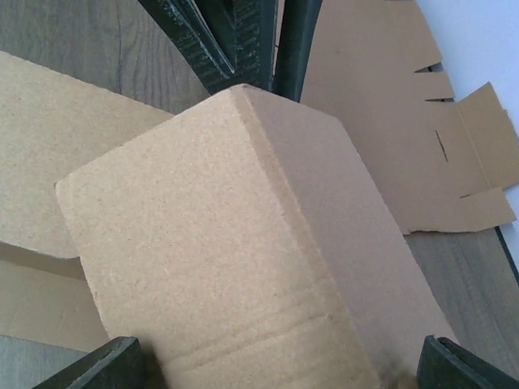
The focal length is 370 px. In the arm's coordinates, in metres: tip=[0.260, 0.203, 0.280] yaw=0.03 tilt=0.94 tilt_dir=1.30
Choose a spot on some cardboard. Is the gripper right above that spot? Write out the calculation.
Cardboard: at (240, 242)
Going straight down, the gripper lands at: (281, 358)
Gap right in the image: about -0.016 m
Gap up in the image: about 0.025 m
Image right, in the arm's axes = (cos(yaw), sin(yaw)) = (cos(0.03), sin(0.03)) = (1.000, 0.030)
Image up, in the arm's axes = (-sin(yaw), cos(yaw)) = (-0.030, 1.000)
Move = gap right * image right + gap up * image up = -0.016 * (1.000, 0.030) + 0.025 * (-0.030, 1.000) = (-0.017, 0.025) m
Goal = tip + move = (0.260, 0.203) + (-0.017, 0.025) = (0.243, 0.228) m
Distance to move = sqrt((-0.017)^2 + 0.025^2) = 0.030 m
Lined up (within 0.02 m)? 0.030 >= 0.02, so no
